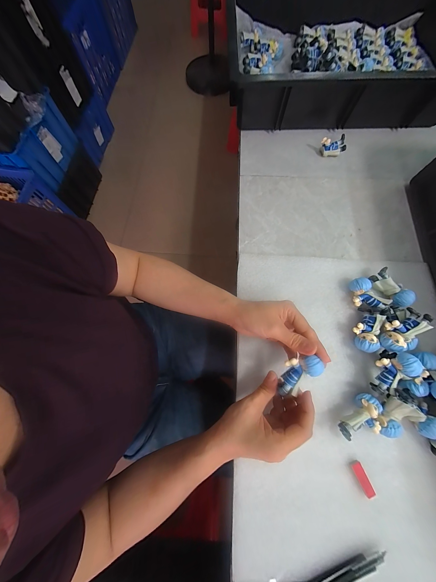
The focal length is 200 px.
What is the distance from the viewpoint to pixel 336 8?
1.576ft

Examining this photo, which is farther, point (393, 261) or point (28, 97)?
point (28, 97)

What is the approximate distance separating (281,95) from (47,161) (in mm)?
1128

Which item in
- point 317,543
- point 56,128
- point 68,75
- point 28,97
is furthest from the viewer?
point 68,75

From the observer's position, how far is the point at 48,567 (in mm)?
177

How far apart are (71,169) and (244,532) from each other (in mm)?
1639

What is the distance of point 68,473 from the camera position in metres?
0.187

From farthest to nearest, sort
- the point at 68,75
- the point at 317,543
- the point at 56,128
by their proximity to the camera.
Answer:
1. the point at 68,75
2. the point at 56,128
3. the point at 317,543

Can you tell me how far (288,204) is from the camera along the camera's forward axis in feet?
1.217

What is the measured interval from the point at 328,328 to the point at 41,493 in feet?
1.206

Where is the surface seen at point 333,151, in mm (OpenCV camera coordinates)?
(224, -270, 389)

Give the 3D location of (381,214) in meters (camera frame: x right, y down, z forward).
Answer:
(0.298, -0.137, 0.363)

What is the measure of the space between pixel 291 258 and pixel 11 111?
128.4 centimetres

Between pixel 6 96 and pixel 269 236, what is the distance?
48.98 inches

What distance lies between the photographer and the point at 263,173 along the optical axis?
1.274 feet

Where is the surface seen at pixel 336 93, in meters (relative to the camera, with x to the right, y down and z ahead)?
(0.209, -0.348, 0.355)

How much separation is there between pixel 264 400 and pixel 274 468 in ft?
0.322

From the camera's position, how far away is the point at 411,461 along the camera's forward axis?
252 mm

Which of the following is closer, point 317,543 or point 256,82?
point 317,543

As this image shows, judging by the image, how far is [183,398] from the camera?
469 millimetres

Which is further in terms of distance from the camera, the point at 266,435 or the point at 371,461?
the point at 371,461

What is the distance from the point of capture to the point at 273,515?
23.8 cm

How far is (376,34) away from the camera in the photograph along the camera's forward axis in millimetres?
457
